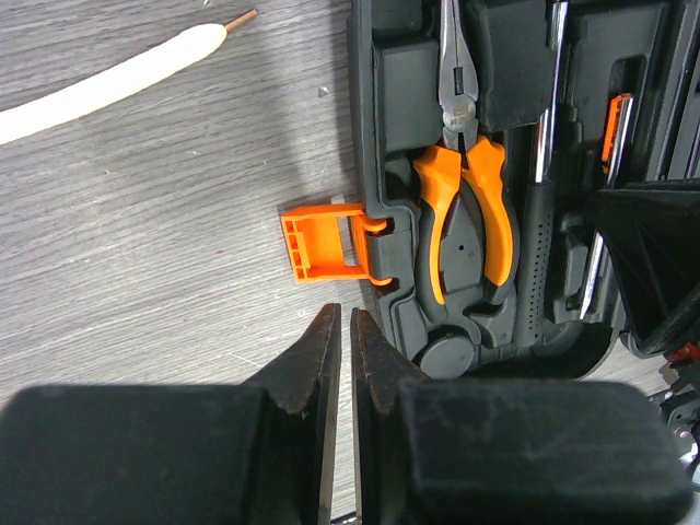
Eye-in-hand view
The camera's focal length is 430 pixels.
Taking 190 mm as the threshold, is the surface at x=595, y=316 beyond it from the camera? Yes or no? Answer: yes
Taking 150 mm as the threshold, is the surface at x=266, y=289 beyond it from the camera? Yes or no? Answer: yes
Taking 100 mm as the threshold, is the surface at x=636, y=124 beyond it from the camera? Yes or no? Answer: yes
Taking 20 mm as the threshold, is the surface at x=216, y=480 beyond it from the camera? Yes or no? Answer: yes
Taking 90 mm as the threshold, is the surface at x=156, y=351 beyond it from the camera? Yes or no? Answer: yes
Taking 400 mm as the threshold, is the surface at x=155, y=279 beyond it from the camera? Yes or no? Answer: no
